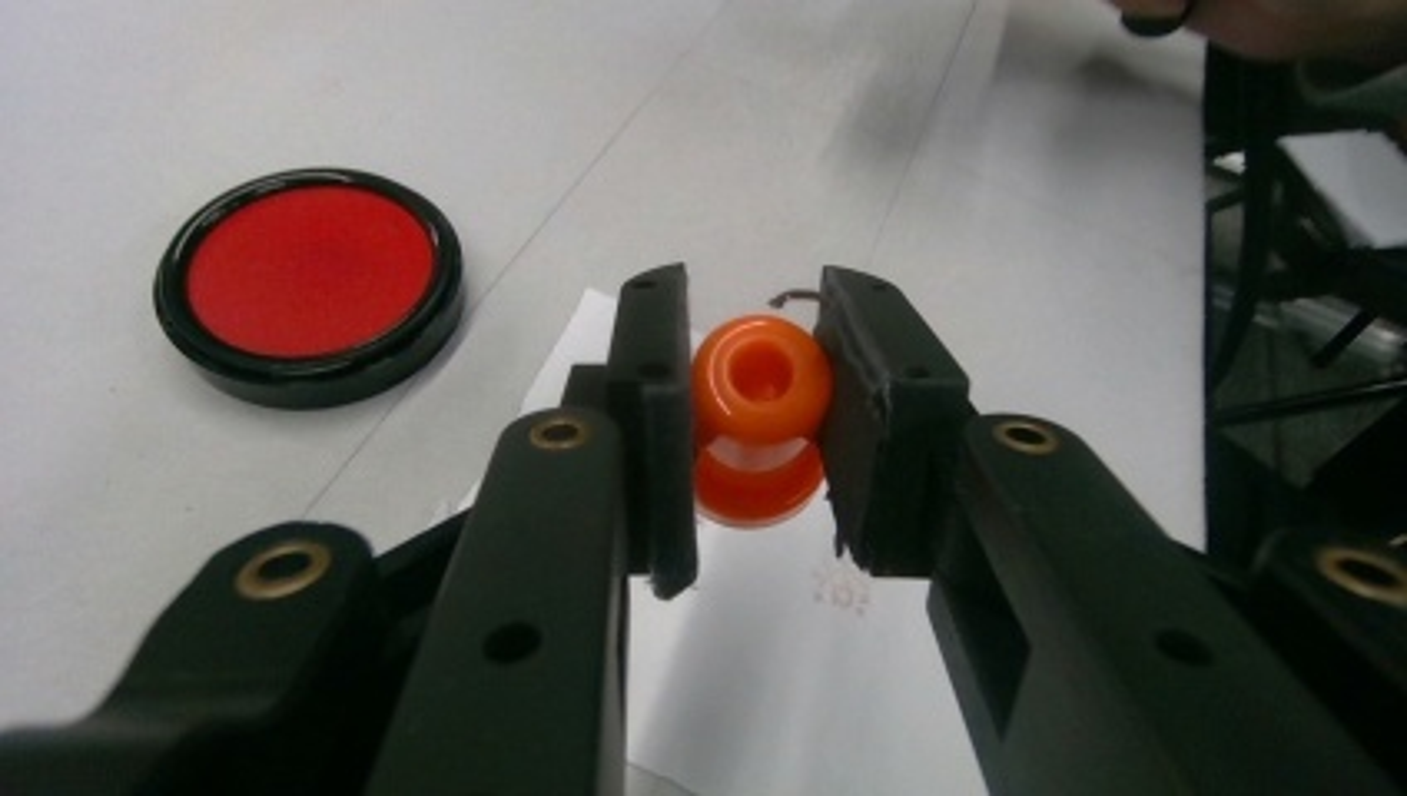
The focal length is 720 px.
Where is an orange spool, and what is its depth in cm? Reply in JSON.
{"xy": [758, 363], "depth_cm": 10.3}
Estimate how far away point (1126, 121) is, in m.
0.29
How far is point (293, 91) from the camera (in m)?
0.22
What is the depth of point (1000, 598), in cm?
7.6
